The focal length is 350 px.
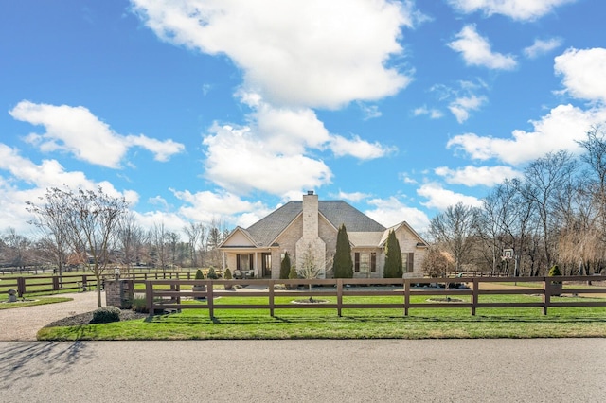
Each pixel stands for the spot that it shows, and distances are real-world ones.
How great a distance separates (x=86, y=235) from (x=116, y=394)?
10.1 metres

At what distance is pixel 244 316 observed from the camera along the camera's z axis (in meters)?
10.5

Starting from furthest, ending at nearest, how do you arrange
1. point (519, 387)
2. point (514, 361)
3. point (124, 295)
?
point (124, 295), point (514, 361), point (519, 387)

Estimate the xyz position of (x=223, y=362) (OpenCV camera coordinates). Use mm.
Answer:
(-1431, 2922, 6246)

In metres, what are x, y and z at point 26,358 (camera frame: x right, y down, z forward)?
(-5.44, 3.09, 6.80)

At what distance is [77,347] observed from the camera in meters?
7.40

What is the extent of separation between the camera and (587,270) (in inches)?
1277

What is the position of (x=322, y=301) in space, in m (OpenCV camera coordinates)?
(0.87, 4.49, 15.52)

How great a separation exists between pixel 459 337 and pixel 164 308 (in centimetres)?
880

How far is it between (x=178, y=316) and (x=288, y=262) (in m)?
14.6

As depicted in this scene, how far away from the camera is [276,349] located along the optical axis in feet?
23.0

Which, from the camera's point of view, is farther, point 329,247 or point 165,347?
point 329,247

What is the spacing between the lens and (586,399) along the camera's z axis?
15.3 ft

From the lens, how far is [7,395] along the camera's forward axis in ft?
16.5

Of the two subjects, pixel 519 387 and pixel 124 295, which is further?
pixel 124 295

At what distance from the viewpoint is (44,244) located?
87.8ft

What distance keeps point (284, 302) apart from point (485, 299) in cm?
935

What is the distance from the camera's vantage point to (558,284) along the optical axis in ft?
52.2

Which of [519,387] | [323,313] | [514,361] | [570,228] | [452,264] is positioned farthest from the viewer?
[452,264]

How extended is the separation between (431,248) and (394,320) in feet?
65.5

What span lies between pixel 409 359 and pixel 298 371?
2.12m

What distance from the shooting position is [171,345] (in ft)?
24.4

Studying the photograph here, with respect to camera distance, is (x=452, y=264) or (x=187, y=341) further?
(x=452, y=264)
